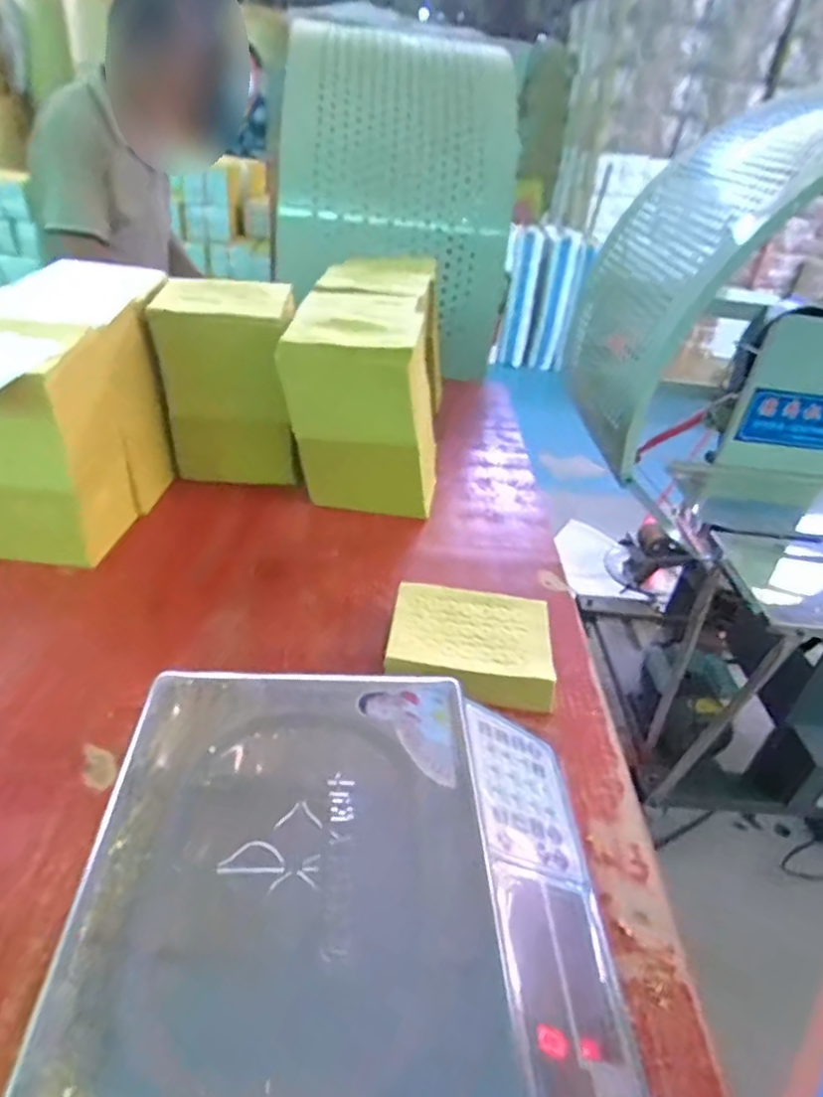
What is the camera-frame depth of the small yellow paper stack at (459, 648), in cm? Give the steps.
Opposite edges: (384, 650), (556, 677)
Real span across the line of sight ≈ 17.9 cm
Apparent span = √((556 - 384)² + (677 - 650)²) = 174 px
Focal length ≈ 630 px
Depth = focal length · real span / apparent span = 630 · 17.9 / 174 = 64.8 cm
